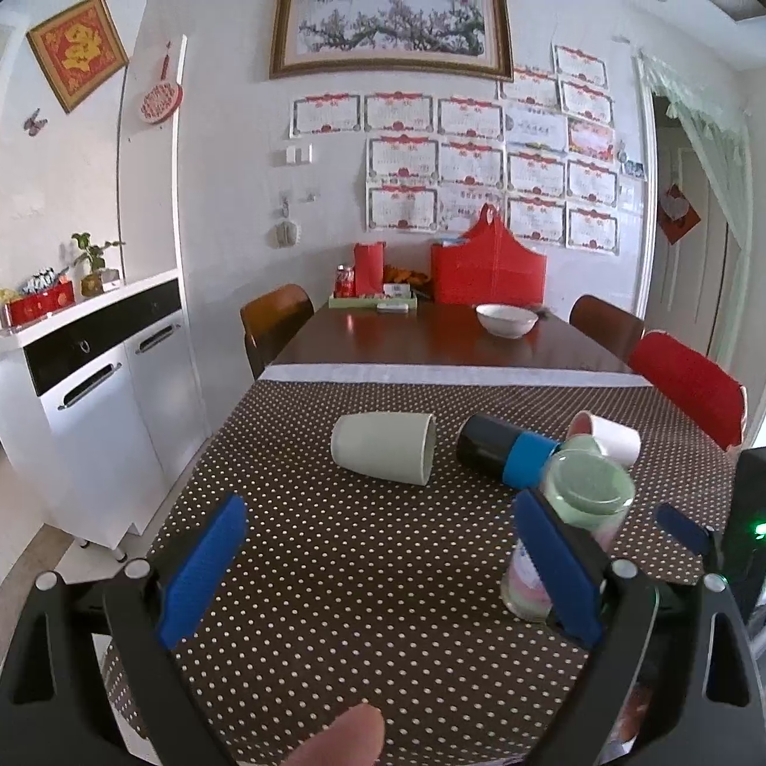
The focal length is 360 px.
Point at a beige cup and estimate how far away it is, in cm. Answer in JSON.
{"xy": [380, 445], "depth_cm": 38.4}
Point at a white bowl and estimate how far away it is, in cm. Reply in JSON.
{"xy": [501, 320], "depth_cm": 89.3}
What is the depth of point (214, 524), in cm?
9.1
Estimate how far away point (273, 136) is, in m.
1.173
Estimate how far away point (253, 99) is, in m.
1.085
